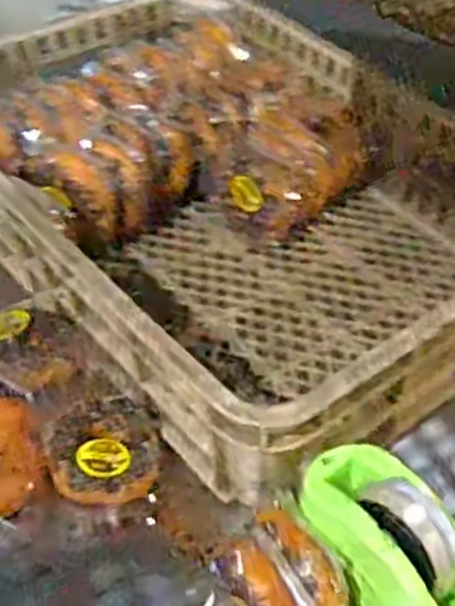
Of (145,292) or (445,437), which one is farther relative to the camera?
(145,292)

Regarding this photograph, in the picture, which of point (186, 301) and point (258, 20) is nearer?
point (186, 301)

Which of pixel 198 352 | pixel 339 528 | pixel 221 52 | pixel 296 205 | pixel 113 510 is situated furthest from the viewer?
pixel 221 52

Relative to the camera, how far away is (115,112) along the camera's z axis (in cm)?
91.2

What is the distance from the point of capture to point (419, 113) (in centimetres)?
83.3

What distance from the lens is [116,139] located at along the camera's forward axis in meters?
0.858

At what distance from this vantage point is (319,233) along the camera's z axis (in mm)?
886

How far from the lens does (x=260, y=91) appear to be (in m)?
0.962

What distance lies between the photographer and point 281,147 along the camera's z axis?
86.8cm

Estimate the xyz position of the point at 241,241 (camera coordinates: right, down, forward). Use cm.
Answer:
(1.6, -6.7, 87.7)

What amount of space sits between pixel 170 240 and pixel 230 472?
0.333 meters

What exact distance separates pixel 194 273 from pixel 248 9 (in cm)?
38.1

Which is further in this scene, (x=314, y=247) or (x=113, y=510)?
(x=314, y=247)

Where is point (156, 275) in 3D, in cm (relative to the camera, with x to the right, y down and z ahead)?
(-7.4, -2.9, 84.4)

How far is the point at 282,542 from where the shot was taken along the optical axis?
526mm

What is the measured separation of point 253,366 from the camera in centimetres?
73.8

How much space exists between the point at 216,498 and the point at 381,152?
475mm

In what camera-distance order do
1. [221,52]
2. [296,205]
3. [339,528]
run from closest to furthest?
[339,528], [296,205], [221,52]

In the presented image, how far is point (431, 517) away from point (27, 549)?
320 mm

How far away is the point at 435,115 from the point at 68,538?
54.5cm

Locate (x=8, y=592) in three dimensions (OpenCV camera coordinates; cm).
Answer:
(-16.6, 22.0, 60.5)

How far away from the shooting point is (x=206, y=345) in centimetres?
75.9

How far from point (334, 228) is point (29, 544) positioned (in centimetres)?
47.2
